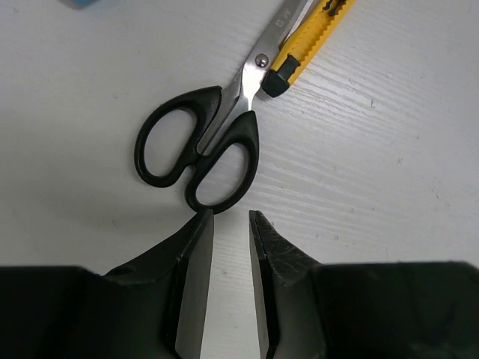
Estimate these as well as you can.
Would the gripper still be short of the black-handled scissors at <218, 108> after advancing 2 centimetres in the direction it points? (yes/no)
yes
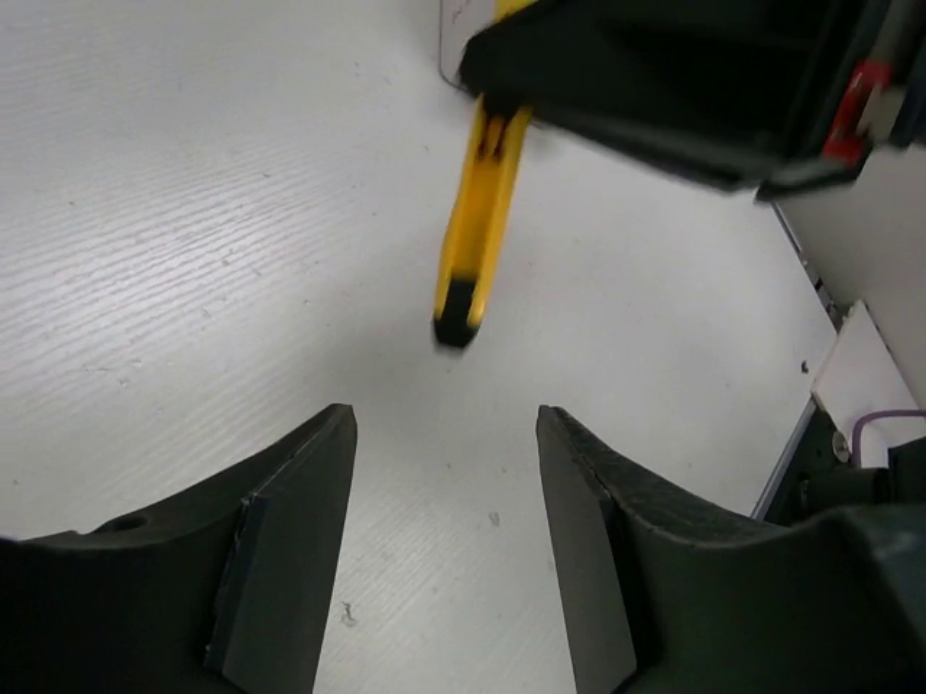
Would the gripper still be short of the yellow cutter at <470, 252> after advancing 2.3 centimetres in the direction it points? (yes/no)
yes
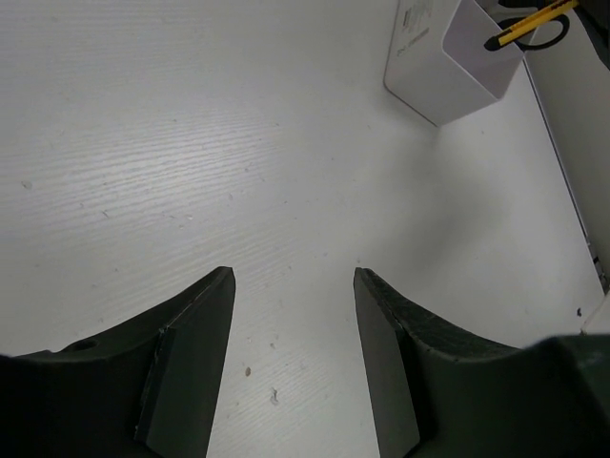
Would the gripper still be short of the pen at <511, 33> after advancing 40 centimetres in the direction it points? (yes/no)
no
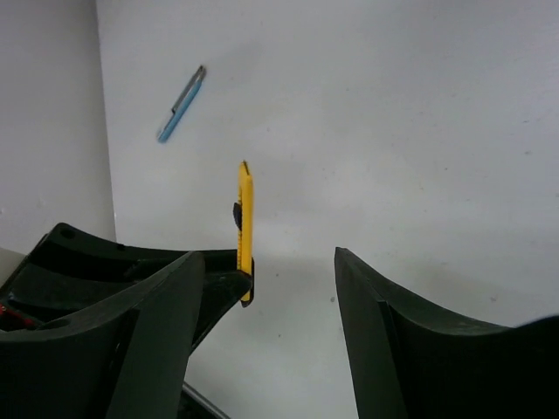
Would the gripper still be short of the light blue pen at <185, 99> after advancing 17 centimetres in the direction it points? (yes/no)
yes
